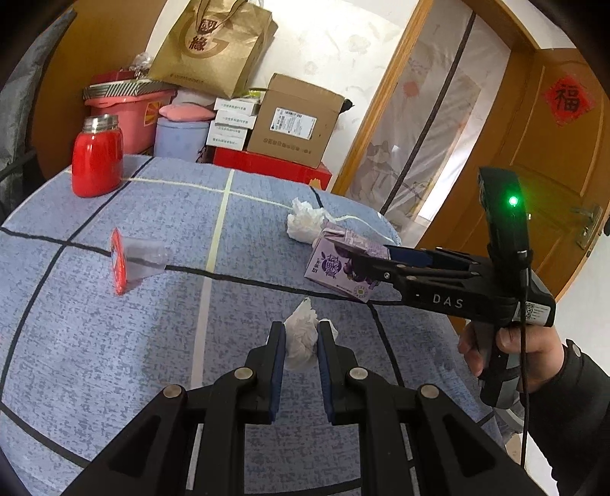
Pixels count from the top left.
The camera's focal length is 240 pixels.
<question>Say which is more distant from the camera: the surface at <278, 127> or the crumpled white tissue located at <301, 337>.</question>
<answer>surface at <278, 127></answer>
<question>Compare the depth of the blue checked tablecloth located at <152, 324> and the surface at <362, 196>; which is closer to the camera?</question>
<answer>blue checked tablecloth located at <152, 324></answer>
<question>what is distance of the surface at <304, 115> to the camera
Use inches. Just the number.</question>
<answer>23.7</answer>
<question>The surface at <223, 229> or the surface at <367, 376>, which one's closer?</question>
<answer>surface at <367, 376></answer>
